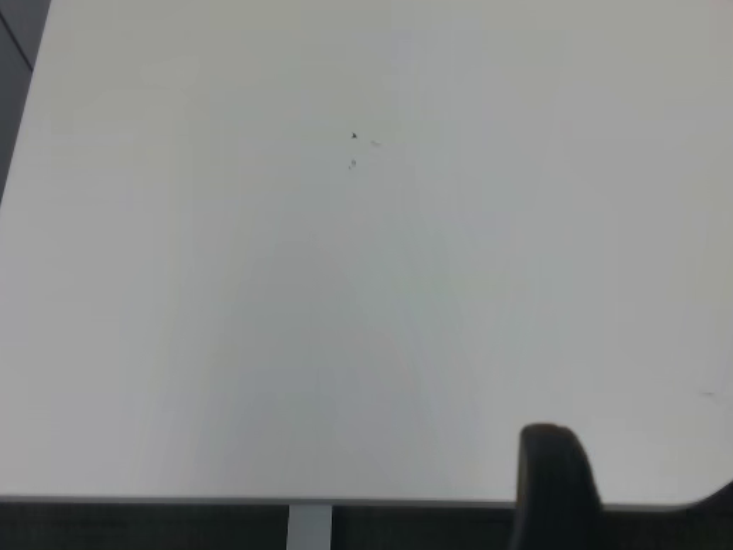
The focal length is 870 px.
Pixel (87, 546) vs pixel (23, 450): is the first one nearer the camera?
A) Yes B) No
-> B
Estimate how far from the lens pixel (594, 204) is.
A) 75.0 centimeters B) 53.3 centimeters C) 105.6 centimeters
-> B
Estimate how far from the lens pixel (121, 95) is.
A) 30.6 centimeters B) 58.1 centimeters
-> B
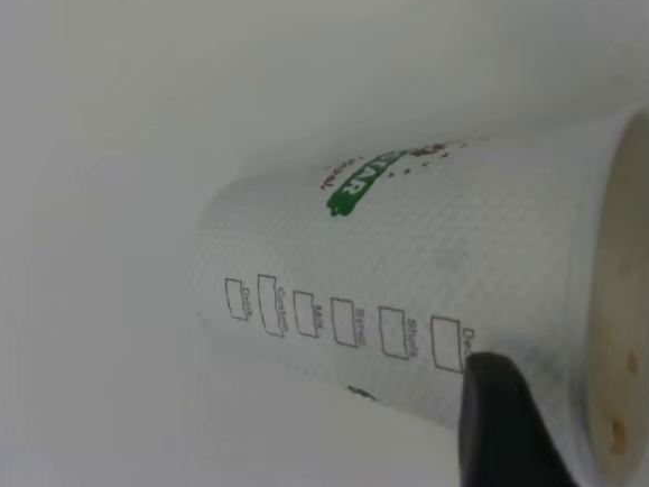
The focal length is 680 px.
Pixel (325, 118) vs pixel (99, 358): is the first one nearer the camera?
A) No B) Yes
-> B
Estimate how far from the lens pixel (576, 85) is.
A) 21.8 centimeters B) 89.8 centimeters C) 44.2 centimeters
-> A
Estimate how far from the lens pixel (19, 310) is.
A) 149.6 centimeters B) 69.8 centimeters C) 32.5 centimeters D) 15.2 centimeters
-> C
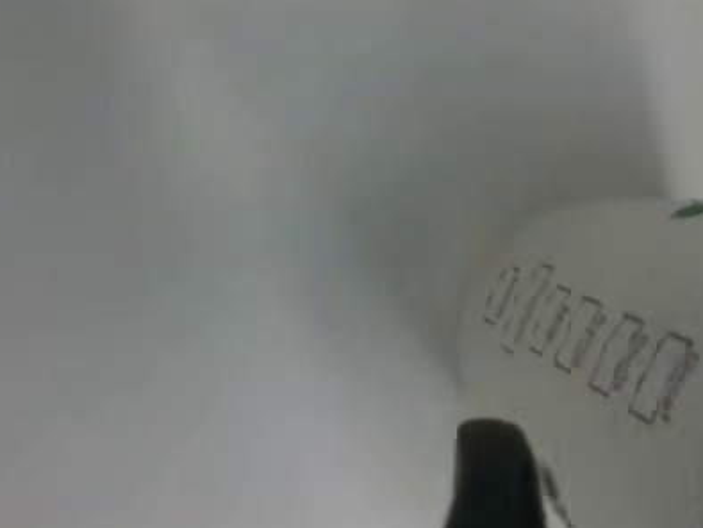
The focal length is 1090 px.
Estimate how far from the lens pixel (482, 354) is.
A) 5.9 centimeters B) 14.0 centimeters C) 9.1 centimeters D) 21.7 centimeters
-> D
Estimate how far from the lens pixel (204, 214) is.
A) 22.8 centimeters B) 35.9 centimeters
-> A
